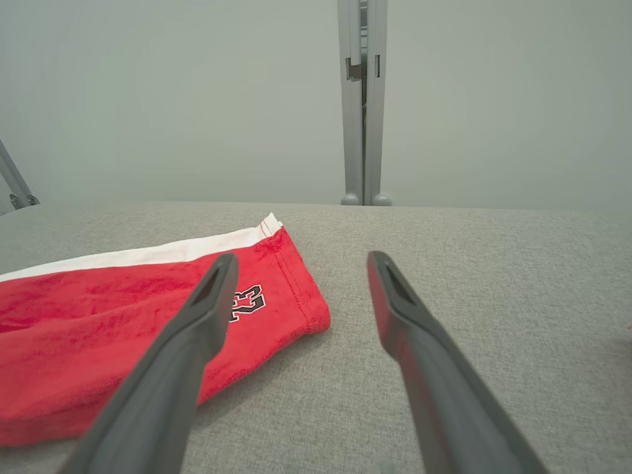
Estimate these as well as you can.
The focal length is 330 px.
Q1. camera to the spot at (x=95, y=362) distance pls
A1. ~18.6 cm

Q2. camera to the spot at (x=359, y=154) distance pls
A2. ~65.6 cm

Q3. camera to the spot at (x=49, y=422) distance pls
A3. ~16.3 cm

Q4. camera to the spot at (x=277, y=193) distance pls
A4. ~74.0 cm

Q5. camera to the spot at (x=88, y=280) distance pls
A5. ~24.5 cm

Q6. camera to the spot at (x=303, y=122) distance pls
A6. ~63.9 cm

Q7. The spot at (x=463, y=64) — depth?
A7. ~52.9 cm

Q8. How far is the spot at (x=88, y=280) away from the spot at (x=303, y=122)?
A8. ~49.8 cm

